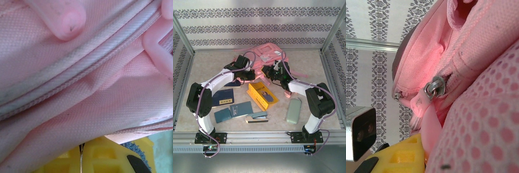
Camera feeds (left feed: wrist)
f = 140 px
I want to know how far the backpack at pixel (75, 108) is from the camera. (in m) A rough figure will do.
Around 0.08 metres
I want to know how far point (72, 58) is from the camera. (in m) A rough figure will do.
Around 0.08 metres
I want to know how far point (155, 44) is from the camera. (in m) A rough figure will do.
Around 0.07 metres
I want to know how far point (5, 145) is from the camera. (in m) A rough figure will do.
Around 0.07 metres
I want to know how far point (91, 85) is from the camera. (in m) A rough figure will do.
Around 0.08 metres
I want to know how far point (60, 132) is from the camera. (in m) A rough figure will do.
Around 0.07 metres
